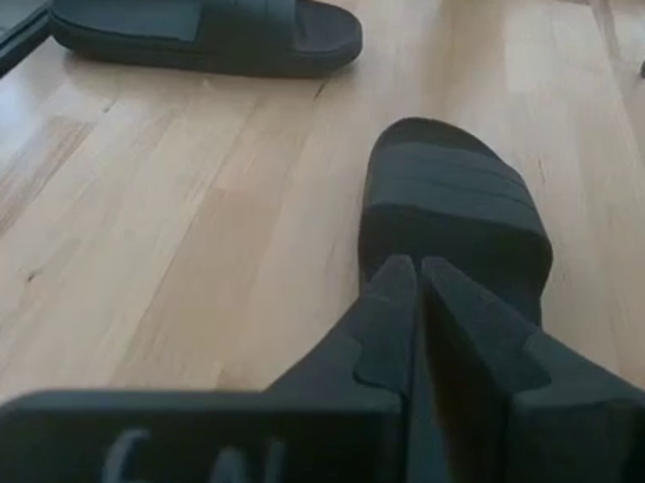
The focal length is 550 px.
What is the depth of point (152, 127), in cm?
36.6
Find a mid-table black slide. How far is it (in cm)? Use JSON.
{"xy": [237, 27], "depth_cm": 38.8}
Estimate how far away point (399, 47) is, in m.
0.469
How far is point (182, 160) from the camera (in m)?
0.344
